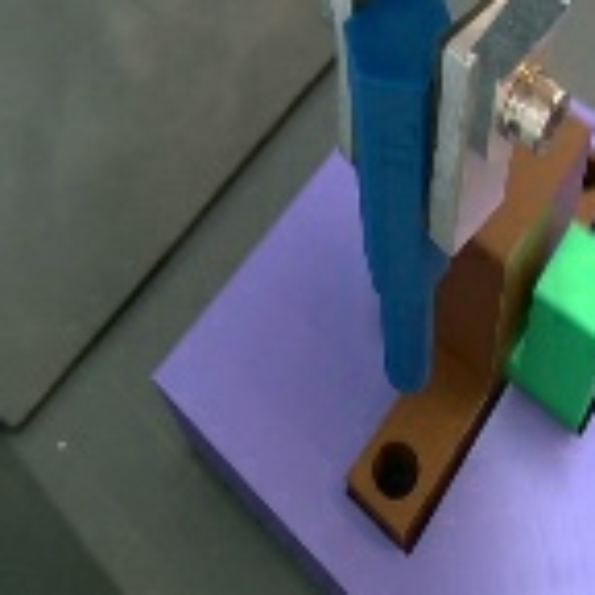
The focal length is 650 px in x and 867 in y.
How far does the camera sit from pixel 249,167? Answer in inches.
17.0 in
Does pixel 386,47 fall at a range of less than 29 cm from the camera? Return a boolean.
True
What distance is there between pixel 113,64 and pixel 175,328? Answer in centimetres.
12.0 cm
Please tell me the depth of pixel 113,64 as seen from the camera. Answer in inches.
15.3 in
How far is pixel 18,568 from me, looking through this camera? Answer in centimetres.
27.5 cm
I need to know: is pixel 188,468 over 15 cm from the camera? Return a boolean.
True
